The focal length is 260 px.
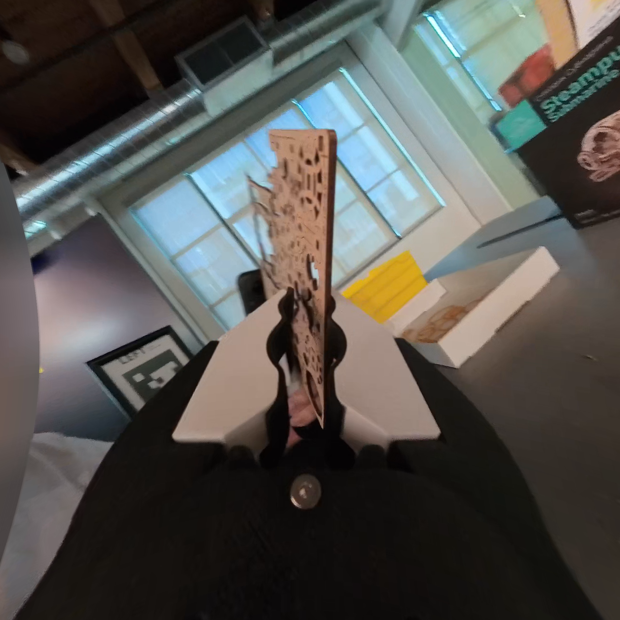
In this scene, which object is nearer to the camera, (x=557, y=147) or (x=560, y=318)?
(x=560, y=318)

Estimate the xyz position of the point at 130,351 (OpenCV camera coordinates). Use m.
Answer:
(-0.485, 0.113, 0.702)

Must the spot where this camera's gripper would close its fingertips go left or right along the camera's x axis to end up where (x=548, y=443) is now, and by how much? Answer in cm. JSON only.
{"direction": "right", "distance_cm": 13.5}

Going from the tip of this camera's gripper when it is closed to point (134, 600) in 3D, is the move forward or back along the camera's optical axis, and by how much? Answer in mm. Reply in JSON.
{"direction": "back", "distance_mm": 115}

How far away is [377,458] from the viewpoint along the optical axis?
0.06 m

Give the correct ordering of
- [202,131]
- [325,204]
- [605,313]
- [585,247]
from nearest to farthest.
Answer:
1. [325,204]
2. [605,313]
3. [585,247]
4. [202,131]

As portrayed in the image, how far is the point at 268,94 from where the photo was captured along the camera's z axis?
2.94 m

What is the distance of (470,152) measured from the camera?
2761 millimetres

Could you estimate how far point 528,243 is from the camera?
1.344ft

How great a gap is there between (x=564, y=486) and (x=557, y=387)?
0.228 ft

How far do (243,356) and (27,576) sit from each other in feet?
0.92

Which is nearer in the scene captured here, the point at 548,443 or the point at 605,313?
the point at 548,443

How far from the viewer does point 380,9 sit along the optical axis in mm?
2532

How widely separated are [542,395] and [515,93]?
168.99 inches

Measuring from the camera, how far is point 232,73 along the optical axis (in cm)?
207.1

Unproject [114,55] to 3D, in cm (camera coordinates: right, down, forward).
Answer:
(-161.5, -210.4, 215.2)

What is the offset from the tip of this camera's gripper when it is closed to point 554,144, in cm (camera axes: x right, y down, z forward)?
(28.0, -17.6, 14.3)

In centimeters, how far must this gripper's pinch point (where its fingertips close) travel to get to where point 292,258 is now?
1.9

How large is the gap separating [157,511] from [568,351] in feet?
0.84

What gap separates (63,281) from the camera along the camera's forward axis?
4.268 feet

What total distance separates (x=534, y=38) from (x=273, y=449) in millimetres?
5654

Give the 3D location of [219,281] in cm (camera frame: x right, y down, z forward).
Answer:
(-102.0, -32.4, 291.9)

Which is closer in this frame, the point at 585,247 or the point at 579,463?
the point at 579,463

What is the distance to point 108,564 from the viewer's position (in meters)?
0.04

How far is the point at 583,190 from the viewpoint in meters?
0.30

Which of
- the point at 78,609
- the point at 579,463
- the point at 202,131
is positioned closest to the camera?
the point at 78,609

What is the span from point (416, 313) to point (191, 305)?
9.062 ft
